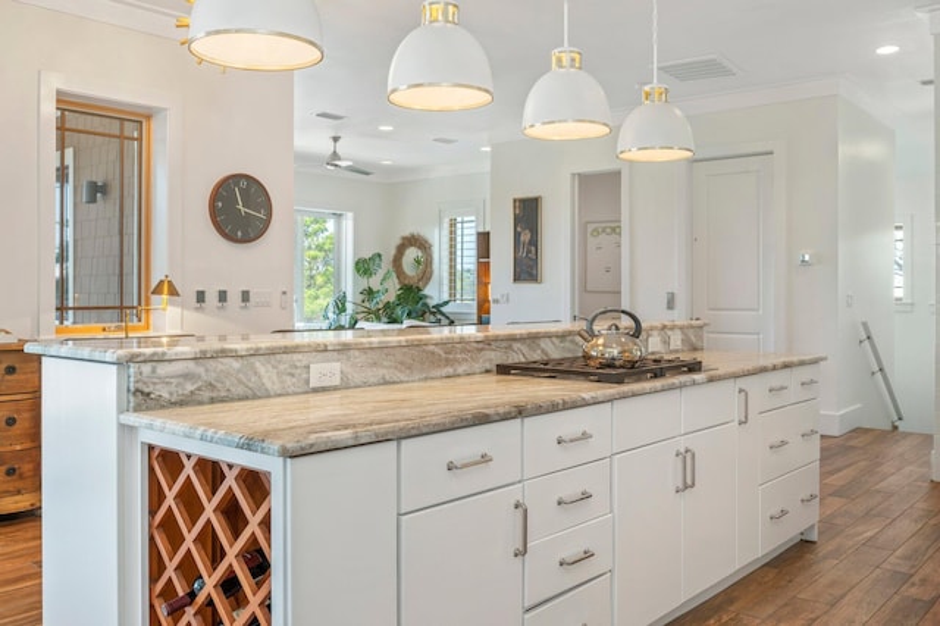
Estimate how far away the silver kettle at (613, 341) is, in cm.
293.9
